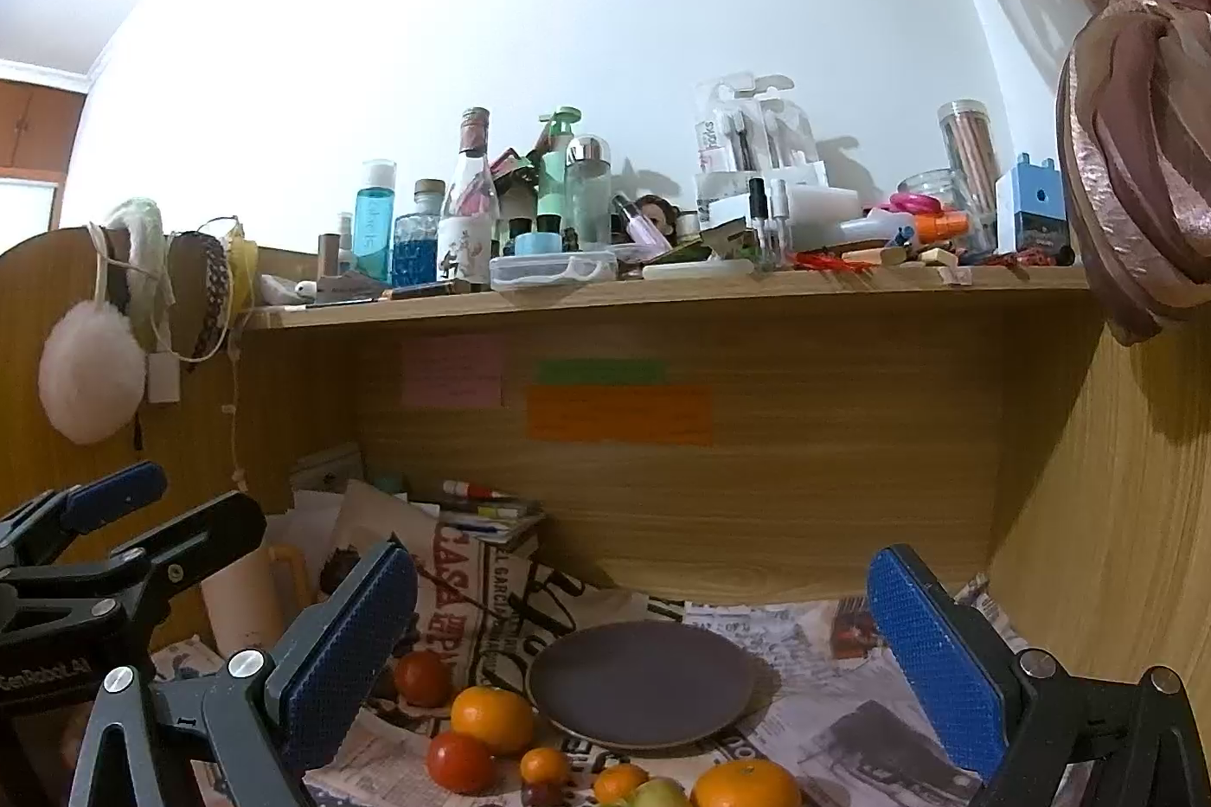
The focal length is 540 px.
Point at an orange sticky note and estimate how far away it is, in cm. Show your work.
Position in the image: (635, 415)
Endpoints: (527, 415), (711, 415)
Size in the image = 711 - 527 = 184 px
True size ≈ 20.1 cm
Depth = focal length × true size / size in the image = 540 × 20.1 / 184 = 59.0 cm
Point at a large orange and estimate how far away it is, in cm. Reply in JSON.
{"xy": [495, 715], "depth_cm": 31.5}
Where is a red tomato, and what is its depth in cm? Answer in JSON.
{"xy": [457, 758], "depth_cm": 27.4}
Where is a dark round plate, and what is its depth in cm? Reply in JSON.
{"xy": [630, 684], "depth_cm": 41.4}
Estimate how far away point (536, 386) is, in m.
0.58
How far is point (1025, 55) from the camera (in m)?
0.35
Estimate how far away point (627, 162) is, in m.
0.54
